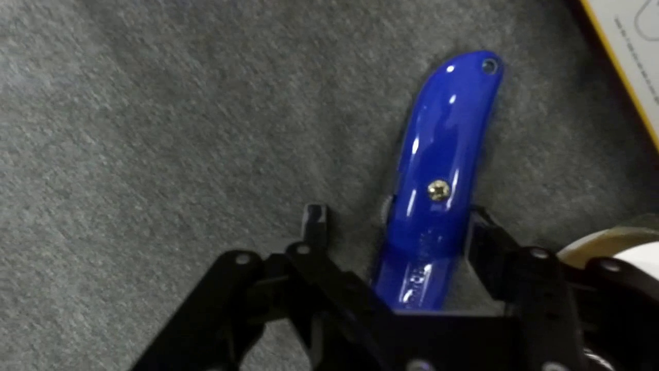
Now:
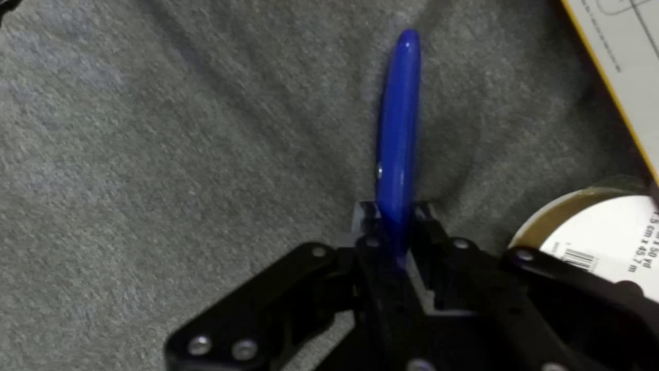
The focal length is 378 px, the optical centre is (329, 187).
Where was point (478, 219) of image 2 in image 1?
hidden
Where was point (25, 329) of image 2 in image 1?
out of view
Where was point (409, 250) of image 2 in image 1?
moved
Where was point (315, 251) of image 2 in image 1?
on the gripper
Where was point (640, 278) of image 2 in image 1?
out of view
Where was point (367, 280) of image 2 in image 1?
on the gripper
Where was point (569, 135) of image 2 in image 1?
[594, 169]
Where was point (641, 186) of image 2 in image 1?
out of view
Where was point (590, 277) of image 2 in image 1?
on the gripper
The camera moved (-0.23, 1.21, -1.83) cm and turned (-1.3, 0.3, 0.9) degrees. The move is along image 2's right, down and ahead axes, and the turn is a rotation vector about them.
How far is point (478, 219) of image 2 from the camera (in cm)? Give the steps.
Same point in image 1: hidden, so can't triangulate
Depth ≈ 19.0 cm
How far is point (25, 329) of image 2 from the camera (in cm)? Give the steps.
Same point in image 1: out of view, so can't triangulate
Depth ≈ 19.5 cm
